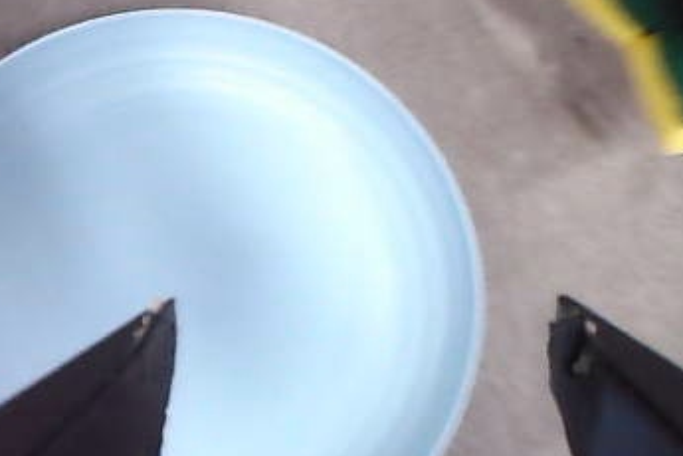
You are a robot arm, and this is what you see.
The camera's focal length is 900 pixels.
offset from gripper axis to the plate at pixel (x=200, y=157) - Left 6 centimeters, down 5 centimeters
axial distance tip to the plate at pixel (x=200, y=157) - 21 centimeters
